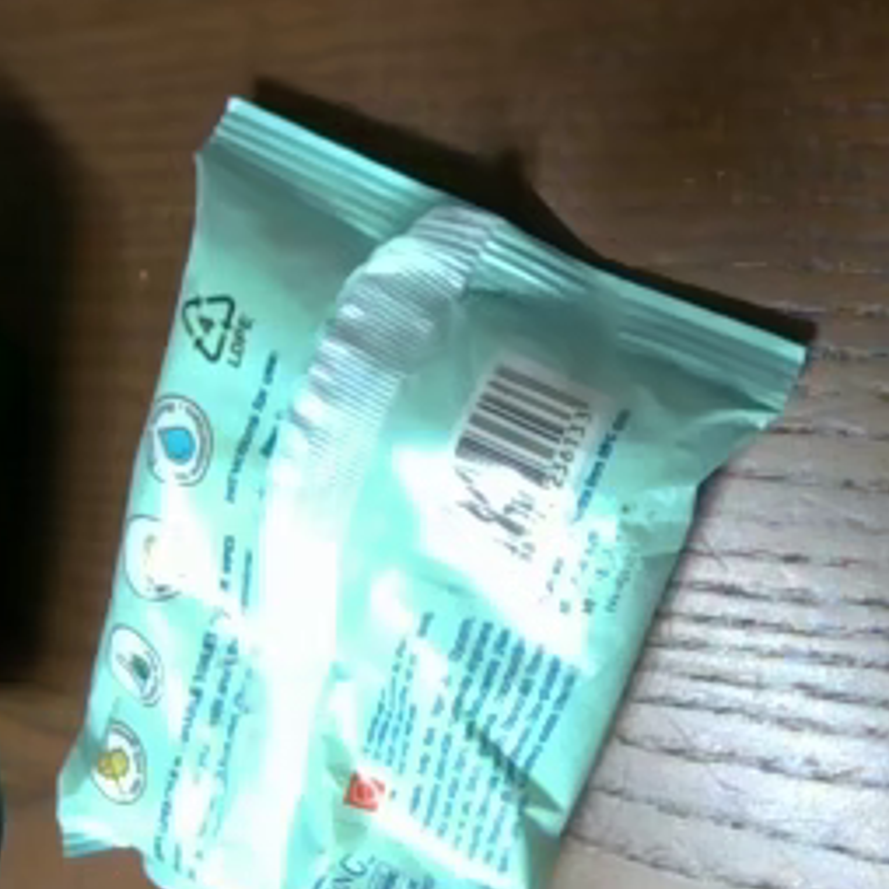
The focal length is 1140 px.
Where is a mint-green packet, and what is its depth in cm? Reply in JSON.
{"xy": [470, 411], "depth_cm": 14.2}
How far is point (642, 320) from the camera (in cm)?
14.5
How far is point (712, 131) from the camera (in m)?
0.139
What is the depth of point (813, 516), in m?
0.147
